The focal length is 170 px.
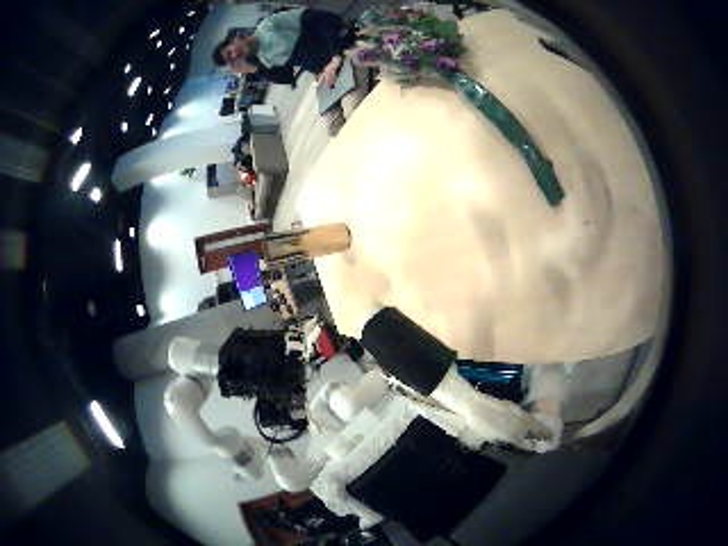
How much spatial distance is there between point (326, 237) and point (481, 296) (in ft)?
1.47

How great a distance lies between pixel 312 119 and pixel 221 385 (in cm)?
252.7

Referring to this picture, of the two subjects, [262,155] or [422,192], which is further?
[262,155]

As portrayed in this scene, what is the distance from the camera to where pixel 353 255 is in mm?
612

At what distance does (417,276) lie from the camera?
42.9 centimetres

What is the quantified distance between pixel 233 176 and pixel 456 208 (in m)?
4.54

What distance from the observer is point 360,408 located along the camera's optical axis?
385mm

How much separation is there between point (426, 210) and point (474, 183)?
12.0 centimetres

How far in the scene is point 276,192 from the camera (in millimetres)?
3020

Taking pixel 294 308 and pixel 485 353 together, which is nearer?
pixel 485 353

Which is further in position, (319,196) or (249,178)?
(249,178)

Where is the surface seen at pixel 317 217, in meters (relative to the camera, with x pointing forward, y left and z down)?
(0.740, 0.187, -0.230)

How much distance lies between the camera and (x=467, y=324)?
1.131 feet

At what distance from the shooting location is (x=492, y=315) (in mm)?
295

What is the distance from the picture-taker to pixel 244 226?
3.56 meters

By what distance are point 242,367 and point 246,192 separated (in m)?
4.36

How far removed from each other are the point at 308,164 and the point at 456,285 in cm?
228.7

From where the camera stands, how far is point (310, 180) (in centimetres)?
70.7

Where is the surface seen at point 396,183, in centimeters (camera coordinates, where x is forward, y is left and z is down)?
(39.7, -9.4, -21.3)

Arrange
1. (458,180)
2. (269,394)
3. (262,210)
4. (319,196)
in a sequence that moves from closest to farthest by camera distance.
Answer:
(269,394) < (458,180) < (319,196) < (262,210)

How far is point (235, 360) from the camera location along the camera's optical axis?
8.74 inches

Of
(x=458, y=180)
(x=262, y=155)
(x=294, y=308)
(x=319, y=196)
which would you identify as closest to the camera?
(x=458, y=180)

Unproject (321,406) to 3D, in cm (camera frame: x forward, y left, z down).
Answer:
(42.6, 11.3, 41.4)
